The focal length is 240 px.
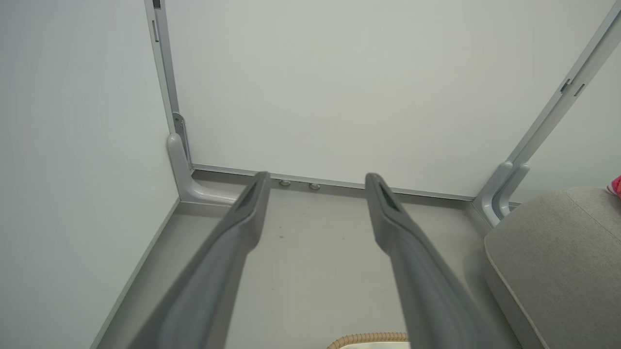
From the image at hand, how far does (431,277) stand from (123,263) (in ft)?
1.672

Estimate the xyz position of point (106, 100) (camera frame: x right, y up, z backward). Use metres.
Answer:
(-0.281, 0.090, -0.312)

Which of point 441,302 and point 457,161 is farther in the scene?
point 457,161

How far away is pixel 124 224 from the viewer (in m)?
0.386

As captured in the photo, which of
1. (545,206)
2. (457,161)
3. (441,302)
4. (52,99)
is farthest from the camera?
(457,161)

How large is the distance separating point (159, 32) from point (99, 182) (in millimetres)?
345

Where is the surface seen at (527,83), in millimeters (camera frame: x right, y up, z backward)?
(559, 213, -583)

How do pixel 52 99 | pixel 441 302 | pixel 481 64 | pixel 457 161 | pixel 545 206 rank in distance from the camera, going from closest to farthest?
1. pixel 441 302
2. pixel 52 99
3. pixel 545 206
4. pixel 481 64
5. pixel 457 161

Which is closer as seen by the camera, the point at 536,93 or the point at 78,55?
the point at 78,55

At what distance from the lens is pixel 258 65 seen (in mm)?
541

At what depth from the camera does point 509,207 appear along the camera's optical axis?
0.846 metres

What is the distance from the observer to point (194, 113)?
60.6 centimetres

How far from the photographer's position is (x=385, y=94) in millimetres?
591

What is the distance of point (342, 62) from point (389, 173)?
0.376 m

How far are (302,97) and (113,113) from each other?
38.4 cm

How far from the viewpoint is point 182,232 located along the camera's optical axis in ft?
1.999

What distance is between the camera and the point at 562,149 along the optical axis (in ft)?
2.308

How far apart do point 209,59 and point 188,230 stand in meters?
0.435

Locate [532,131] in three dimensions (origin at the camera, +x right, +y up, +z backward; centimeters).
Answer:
(65.1, 10.3, -66.6)

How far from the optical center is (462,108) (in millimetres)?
619

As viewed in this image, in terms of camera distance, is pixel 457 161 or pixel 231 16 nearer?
pixel 231 16

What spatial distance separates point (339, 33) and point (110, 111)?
44.6 centimetres

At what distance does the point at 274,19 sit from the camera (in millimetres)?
487
